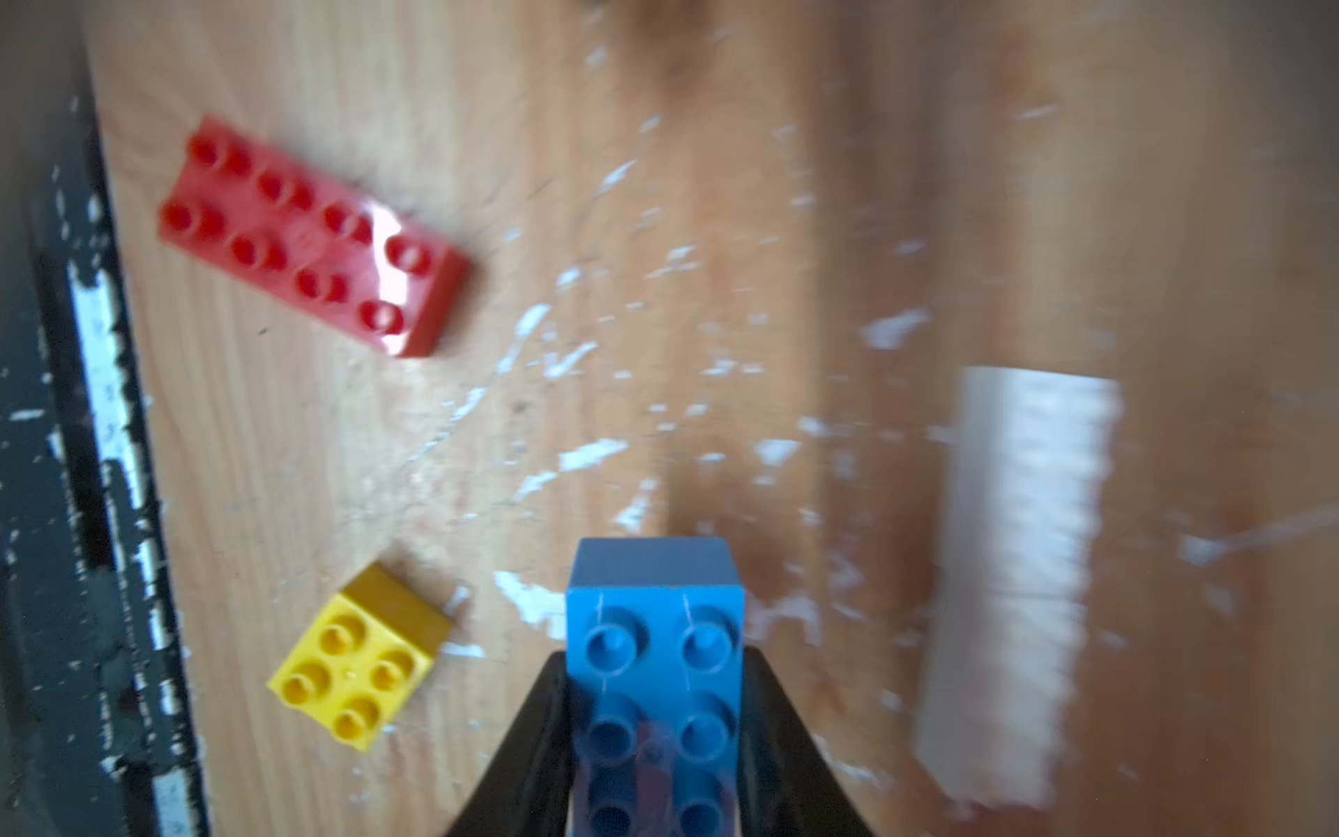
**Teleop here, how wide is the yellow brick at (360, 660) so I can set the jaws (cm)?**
3.3

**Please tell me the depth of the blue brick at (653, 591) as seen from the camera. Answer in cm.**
8.5

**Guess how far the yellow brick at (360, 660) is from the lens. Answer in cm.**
13.4

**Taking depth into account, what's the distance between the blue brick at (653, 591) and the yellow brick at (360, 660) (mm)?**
104

